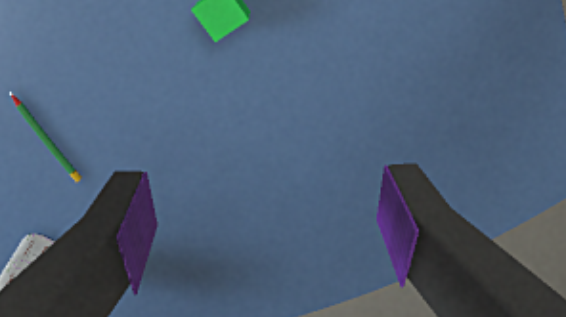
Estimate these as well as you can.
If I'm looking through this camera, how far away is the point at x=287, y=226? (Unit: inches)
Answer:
17 inches
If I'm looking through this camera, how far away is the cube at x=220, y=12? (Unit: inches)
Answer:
11 inches
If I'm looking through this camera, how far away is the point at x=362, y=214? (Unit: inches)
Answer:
17 inches
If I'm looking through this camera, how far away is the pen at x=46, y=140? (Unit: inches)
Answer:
15 inches
